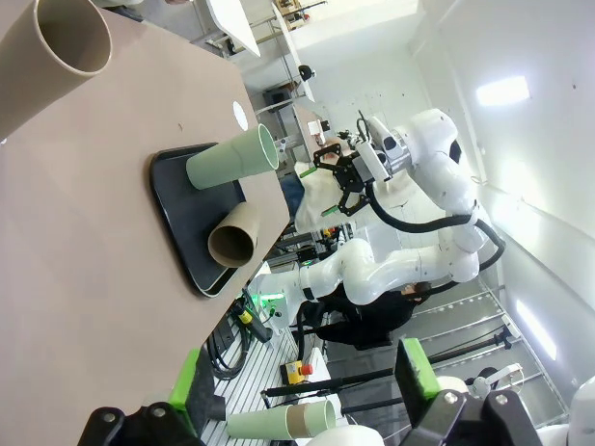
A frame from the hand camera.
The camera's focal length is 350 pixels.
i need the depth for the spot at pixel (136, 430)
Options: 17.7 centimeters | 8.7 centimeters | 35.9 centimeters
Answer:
8.7 centimeters
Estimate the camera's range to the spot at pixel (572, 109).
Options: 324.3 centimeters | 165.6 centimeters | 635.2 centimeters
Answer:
165.6 centimeters
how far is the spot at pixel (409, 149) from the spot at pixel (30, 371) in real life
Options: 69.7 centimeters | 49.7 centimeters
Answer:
69.7 centimeters
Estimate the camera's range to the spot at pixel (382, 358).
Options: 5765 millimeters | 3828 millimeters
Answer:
3828 millimeters
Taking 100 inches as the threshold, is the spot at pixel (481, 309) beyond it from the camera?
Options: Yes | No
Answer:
Yes
